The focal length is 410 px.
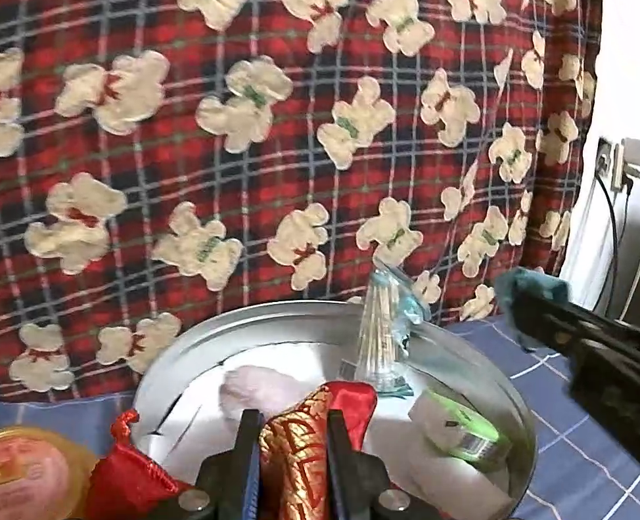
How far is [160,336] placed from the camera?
1.049ft

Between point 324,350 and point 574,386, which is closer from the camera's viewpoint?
point 574,386

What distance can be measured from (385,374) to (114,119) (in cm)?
28.6

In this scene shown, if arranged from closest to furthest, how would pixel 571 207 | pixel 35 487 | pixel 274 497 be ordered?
pixel 274 497, pixel 35 487, pixel 571 207

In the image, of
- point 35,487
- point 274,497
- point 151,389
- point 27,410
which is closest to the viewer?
point 274,497

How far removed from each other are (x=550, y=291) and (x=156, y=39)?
0.276 meters

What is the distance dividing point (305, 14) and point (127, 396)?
35.0 cm

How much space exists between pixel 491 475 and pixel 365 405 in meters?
0.167

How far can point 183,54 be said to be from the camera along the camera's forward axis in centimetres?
24.3

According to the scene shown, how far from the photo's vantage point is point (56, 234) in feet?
0.786

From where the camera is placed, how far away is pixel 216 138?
281 mm

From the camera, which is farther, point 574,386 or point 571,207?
point 571,207

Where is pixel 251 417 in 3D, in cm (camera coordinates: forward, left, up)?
(10.9, 1.9, -4.5)

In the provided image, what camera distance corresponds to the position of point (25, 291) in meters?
0.239

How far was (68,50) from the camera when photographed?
0.653 ft

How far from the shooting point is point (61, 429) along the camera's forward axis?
0.836 ft

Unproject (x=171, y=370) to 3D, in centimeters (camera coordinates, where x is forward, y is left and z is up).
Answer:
(26.9, 10.7, -7.8)

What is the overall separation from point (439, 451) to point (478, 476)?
3.3 cm

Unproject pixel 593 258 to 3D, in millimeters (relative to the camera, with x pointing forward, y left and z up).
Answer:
(665, -538, 24)

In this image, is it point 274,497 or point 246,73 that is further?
point 246,73

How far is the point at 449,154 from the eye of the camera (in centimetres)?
38.7

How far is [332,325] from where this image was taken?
37.5cm

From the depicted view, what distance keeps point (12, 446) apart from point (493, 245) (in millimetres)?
514
